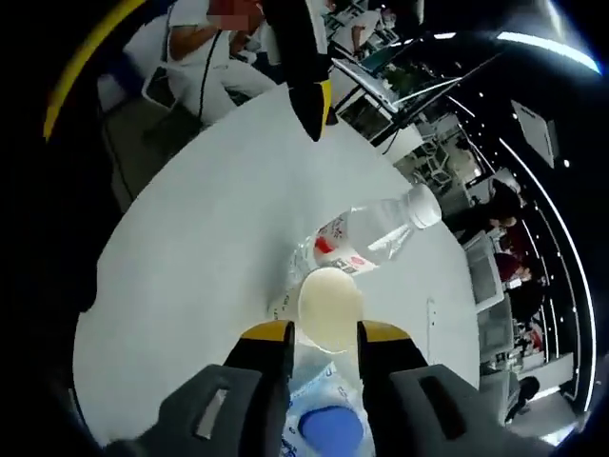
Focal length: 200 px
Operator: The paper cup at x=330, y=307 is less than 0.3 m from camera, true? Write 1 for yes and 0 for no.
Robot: 1
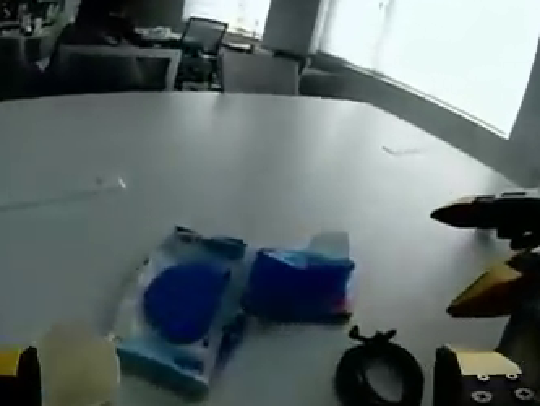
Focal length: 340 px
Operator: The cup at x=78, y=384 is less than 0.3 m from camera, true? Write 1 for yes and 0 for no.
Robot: 1
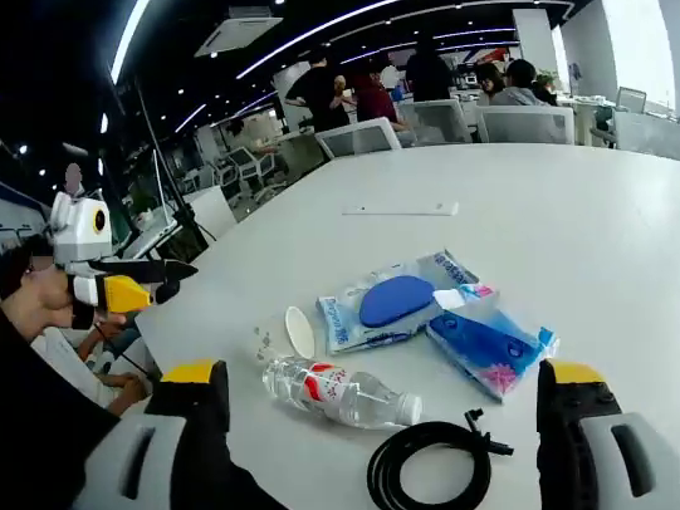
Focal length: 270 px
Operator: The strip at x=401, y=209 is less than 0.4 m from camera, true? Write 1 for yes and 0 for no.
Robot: 0
